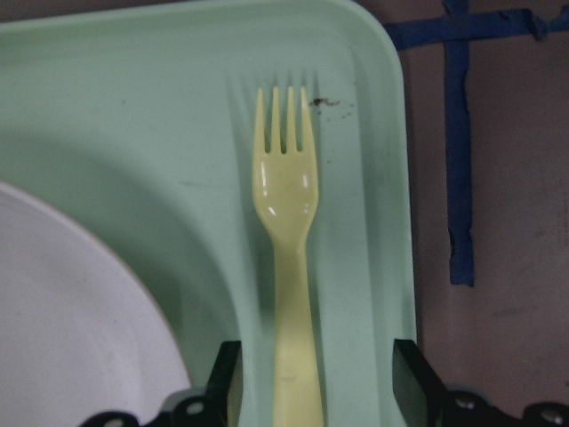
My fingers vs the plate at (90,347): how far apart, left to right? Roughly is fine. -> left 9cm
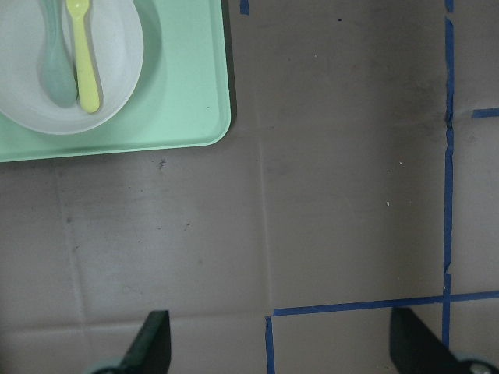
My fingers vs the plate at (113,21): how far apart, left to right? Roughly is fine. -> left 17cm
